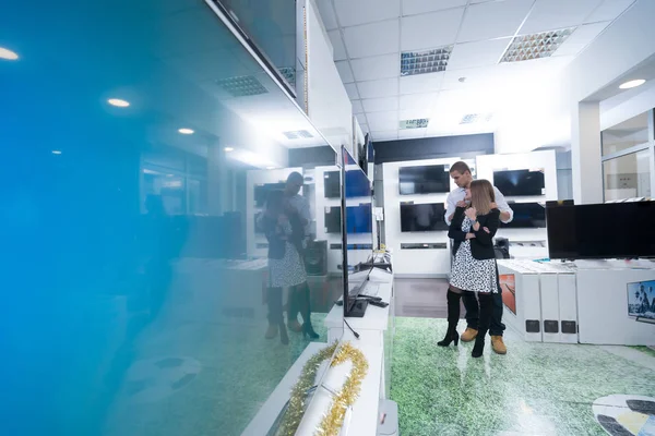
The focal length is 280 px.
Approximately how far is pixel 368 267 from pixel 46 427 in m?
2.23

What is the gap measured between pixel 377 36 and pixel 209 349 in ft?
12.2

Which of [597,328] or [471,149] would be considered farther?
[471,149]

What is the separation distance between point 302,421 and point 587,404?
7.37 ft

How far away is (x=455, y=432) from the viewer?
5.52ft

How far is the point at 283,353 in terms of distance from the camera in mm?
697

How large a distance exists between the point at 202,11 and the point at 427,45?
374 centimetres

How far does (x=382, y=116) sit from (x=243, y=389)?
578cm

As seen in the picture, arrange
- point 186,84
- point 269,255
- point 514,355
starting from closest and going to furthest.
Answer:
point 186,84 < point 269,255 < point 514,355

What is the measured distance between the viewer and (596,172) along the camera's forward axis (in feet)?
11.6

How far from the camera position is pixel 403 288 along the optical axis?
207 inches

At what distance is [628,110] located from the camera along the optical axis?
12.9 ft

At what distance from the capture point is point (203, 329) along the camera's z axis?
0.42m

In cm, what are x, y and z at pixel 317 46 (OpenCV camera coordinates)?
(-7, -111, 181)

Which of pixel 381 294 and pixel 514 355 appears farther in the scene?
pixel 514 355

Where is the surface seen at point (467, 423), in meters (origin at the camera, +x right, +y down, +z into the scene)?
(0.87, 1.28, 1.75)

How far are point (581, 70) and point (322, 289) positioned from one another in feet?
15.8

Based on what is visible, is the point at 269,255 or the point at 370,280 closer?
the point at 269,255

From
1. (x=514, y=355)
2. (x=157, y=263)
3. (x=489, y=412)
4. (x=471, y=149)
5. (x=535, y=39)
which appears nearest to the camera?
(x=157, y=263)

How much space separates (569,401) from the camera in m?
1.94

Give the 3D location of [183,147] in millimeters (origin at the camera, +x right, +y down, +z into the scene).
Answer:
(-204, -100, 401)

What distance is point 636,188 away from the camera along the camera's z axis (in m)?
3.91

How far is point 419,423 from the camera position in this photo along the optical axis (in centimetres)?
175
